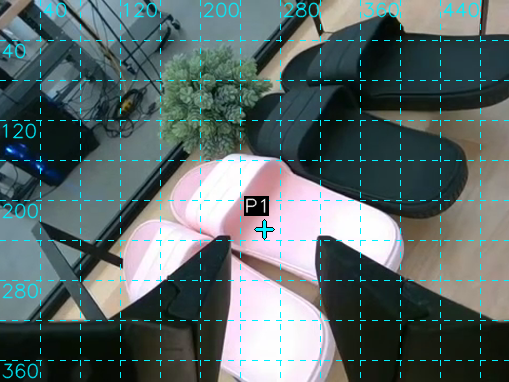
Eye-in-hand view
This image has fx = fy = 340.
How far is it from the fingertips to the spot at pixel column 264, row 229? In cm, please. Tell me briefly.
About 21.6cm from the spot at pixel column 264, row 229.
